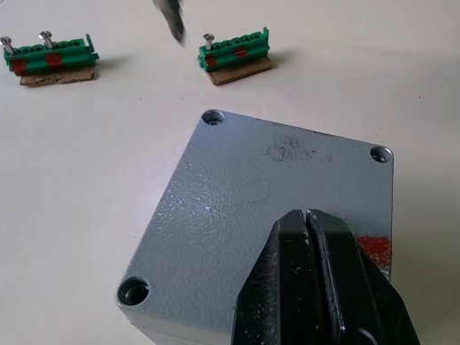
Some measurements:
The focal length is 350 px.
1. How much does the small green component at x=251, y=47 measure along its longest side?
0.046 m or so.
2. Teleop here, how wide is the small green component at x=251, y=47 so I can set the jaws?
Probably around 0.015 m.
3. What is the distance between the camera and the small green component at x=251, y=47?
About 0.220 m from the camera.
